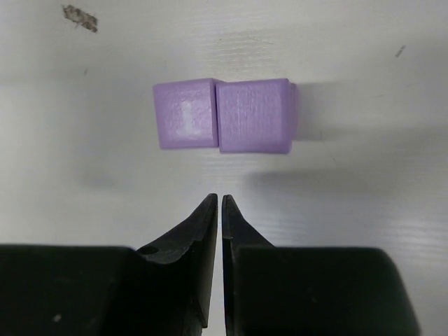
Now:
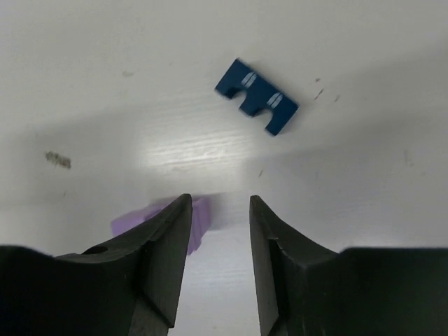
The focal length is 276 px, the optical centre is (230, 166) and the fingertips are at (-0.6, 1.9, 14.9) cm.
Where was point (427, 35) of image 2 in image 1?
out of view
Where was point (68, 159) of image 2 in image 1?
[93, 18]
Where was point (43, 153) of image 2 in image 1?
[60, 7]
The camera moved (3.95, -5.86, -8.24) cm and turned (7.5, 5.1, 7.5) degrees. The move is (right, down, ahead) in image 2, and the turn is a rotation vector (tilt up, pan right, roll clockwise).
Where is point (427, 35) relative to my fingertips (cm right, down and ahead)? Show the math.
Same point in image 1: out of view, so can't triangulate
Depth: about 20.3 cm
Right of the camera: about 14.7 cm
Down from the camera: about -9.8 cm
Offset = (right, down, depth) - fingertips = (14.7, -9.8, 20.3) - (-0.6, 1.9, 14.9) = (15.3, -11.7, 5.4) cm
Between the fingers? no
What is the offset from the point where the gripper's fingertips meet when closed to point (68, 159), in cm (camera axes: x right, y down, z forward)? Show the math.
Same point in image 1: (93, 18)
Lens distortion: small
Corrected for the turn = (93, 18) rotated by (-7.5, -5.1, -7.5) degrees = (54, 76)
Disparity in y = 76 - 159 = -83 px
Pixels from centre = 76 - 166 = -90 px
Depth = (focal length * move down - pixels from centre * move ahead) / disparity = (276 * (-5.86) - (-90) * (-8.24)) / (-83) = (-1617.36 - 741.6) / (-83) = -2358.96 / (-83) = 28.4 cm
Right of the camera: about -16.9 cm
Down from the camera: about -0.6 cm
Offset = (right, down, depth) - fingertips = (-16.9, -0.6, 28.4) - (-0.6, 1.9, 14.9) = (-16.3, -2.5, 13.5) cm
Between the fingers? no
